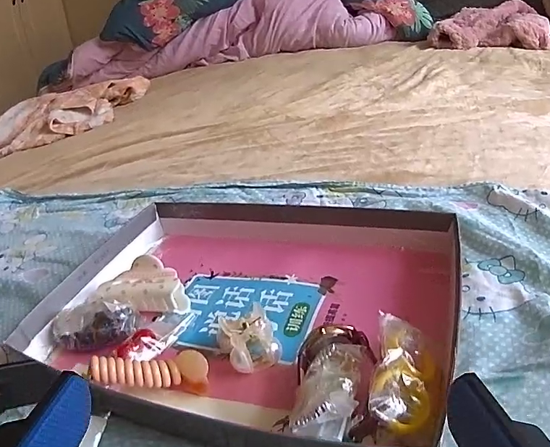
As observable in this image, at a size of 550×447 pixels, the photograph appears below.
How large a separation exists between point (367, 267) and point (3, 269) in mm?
401

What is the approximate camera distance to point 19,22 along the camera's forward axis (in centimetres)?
221.9

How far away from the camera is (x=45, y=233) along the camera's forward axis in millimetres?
509

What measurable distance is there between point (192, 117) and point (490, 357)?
76.5cm

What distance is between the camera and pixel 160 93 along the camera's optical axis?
3.933ft

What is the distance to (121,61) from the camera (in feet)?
4.698

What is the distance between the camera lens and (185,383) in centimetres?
26.4

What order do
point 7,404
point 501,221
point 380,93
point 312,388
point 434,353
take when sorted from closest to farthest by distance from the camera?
point 7,404 → point 312,388 → point 434,353 → point 501,221 → point 380,93

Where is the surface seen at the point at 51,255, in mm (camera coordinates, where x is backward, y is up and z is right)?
(-448, -32, -247)

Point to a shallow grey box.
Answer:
(454,301)

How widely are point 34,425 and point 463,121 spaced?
706 mm

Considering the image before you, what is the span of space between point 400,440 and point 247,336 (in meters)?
0.116

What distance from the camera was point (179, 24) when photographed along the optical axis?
138.5cm

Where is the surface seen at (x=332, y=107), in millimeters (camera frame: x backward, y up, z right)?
(-781, 210, 104)

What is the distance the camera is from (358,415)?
21.5 centimetres

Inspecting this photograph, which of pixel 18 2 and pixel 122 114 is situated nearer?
pixel 122 114

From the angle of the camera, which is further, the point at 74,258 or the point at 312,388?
the point at 74,258

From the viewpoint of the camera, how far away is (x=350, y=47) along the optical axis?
55.47 inches
